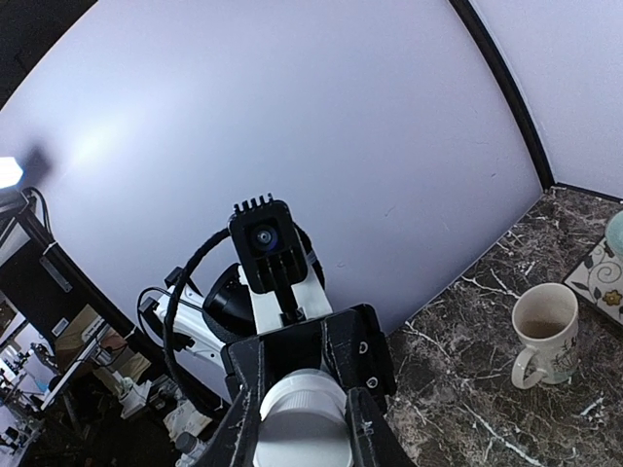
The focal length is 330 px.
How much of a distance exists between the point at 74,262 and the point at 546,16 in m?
1.05

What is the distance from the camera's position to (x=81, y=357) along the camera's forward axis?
26.89 inches

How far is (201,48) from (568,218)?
0.82 m

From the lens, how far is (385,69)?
590 millimetres

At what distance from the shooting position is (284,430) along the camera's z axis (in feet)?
0.25

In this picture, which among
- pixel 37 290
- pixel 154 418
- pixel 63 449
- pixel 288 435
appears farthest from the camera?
pixel 63 449

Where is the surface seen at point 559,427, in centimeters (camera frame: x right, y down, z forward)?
(34.8, 26.2, 30.5)

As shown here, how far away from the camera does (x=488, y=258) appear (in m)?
0.66

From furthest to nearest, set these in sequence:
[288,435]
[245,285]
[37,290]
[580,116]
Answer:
[37,290], [580,116], [245,285], [288,435]

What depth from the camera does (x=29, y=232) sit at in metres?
0.53

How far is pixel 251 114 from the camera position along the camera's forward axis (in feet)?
1.89

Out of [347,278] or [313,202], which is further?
[347,278]

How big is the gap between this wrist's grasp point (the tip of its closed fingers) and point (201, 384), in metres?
0.73

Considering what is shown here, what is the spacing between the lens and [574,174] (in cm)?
60.5

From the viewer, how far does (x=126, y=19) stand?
1.556 feet

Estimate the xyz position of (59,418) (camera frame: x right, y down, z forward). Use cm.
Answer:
(-261.5, 198.8, 254.8)

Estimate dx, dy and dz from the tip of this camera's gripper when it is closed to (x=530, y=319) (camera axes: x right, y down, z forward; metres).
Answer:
(0.309, 0.064, 0.278)

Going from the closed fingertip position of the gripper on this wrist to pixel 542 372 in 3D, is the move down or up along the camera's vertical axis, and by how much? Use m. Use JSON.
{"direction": "down", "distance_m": 0.136}

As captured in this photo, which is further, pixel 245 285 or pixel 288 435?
pixel 245 285

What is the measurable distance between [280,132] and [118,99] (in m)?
0.32

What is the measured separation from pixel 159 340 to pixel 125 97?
0.50m

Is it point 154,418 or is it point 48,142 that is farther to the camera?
point 154,418

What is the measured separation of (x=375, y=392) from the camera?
0.560ft

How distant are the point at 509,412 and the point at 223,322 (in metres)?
0.43

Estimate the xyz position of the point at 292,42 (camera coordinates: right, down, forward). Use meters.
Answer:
(-0.019, -0.355, 0.547)

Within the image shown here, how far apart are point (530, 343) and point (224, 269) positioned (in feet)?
1.77

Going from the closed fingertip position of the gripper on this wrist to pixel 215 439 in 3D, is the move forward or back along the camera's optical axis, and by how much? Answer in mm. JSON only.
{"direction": "back", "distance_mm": 27}
